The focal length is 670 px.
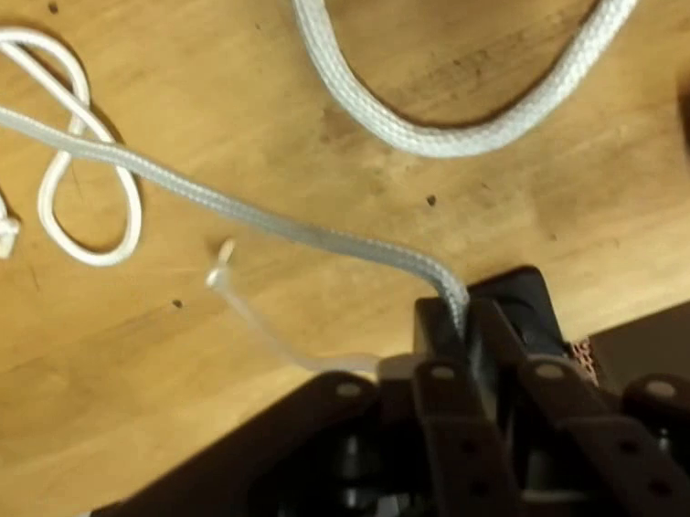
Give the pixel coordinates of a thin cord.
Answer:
(299,233)

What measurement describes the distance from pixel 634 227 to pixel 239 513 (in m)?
0.35

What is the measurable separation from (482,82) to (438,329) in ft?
0.65

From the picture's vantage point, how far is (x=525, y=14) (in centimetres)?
29.6

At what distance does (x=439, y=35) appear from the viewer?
29.8 cm

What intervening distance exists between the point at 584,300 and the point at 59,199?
1.010 ft

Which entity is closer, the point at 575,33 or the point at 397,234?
the point at 575,33

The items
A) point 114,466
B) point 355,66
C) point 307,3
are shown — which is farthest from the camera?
point 114,466

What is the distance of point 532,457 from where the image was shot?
0.13m

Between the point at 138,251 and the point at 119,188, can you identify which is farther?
the point at 138,251

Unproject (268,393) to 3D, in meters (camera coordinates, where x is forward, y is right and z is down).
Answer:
(0.442, -0.051, 0.089)

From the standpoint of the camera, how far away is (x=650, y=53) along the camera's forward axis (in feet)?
1.03

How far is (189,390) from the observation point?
0.43m

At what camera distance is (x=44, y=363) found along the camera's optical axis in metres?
0.40

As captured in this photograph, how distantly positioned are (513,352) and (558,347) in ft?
1.02

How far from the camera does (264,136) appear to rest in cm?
32.0

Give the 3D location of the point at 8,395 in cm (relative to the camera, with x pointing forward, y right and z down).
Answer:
(41.5, -20.9, 8.5)

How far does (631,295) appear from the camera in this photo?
421mm
